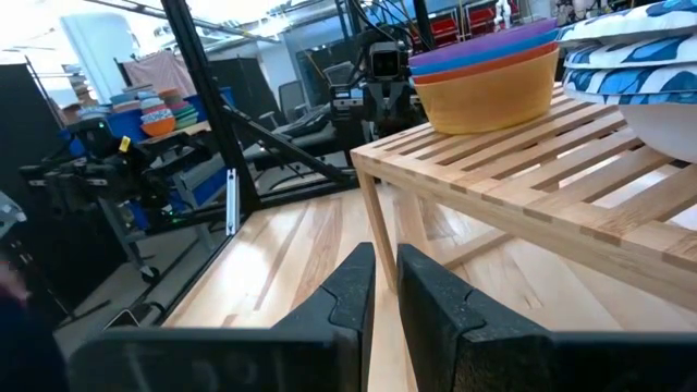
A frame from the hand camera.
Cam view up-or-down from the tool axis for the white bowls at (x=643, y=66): Up.
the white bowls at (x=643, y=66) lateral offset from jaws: 9 centimeters to the right.
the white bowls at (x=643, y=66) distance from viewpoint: 12 centimeters.
